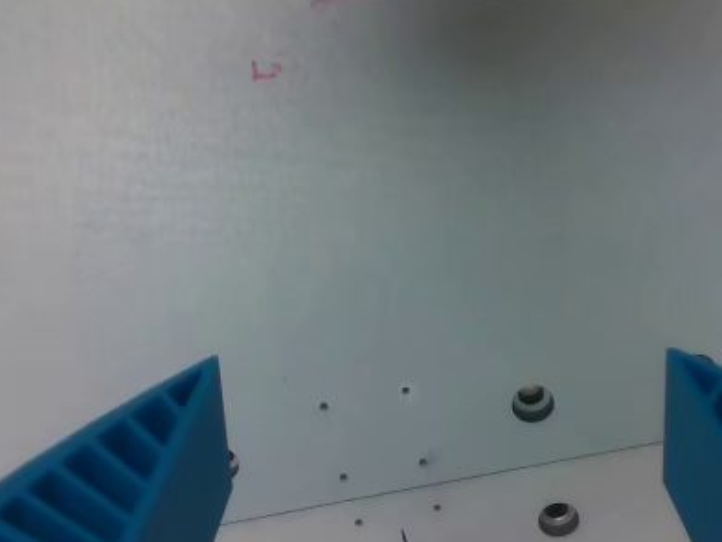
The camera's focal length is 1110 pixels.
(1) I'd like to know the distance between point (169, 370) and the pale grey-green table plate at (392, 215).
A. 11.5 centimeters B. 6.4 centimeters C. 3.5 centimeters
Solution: A
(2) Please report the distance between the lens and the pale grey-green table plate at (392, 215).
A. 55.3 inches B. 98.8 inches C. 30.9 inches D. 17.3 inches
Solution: D
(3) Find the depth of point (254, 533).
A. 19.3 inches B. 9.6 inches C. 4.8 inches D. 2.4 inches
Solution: A
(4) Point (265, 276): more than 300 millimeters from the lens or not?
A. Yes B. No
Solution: A
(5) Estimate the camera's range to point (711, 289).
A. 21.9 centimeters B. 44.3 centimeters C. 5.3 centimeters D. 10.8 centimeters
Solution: B
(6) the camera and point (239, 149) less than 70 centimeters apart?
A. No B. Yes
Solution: B
